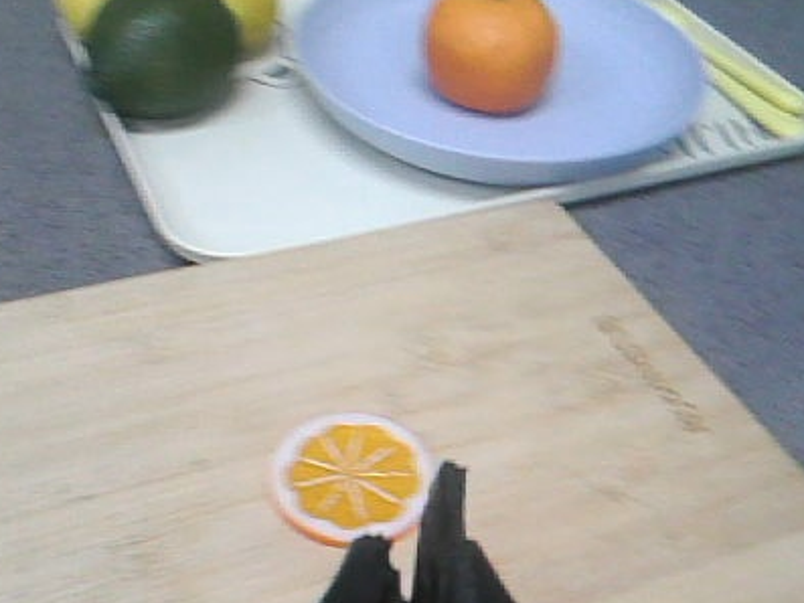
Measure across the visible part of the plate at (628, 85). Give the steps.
Real size ≈ 21.8 cm
Edge pixels: (294, 32), (695, 112)
Size in pixels = √((695 − 294)² + (112 − 32)²) = 409 px
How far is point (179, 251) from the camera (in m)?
0.435
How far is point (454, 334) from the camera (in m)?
0.401
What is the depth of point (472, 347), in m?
0.397
